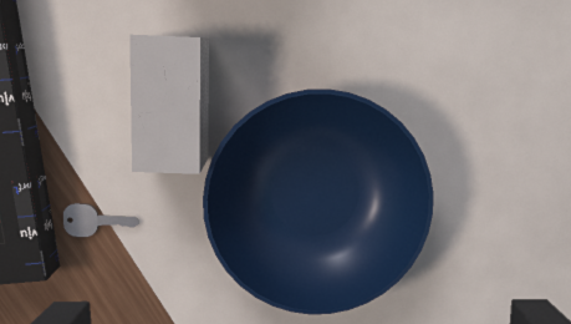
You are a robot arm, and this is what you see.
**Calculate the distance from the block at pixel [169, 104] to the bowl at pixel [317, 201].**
around 129 mm

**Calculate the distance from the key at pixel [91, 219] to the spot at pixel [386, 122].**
around 213 mm

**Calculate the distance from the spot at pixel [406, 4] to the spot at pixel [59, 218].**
around 279 mm

